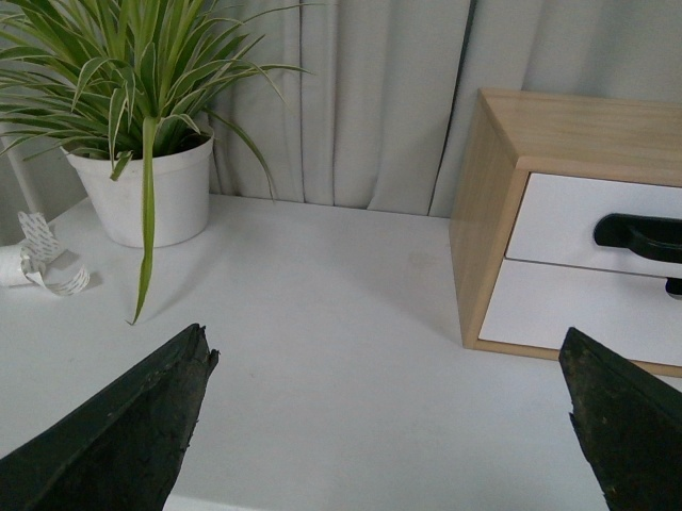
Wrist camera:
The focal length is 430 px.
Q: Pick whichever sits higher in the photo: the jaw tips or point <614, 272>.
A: point <614, 272>
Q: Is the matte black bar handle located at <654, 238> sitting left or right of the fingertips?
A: right
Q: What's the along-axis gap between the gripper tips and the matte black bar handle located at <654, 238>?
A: about 21.8 cm
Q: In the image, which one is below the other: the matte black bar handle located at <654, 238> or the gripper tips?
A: the gripper tips
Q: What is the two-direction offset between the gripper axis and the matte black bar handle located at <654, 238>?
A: 23.9 cm right, 8.1 cm down
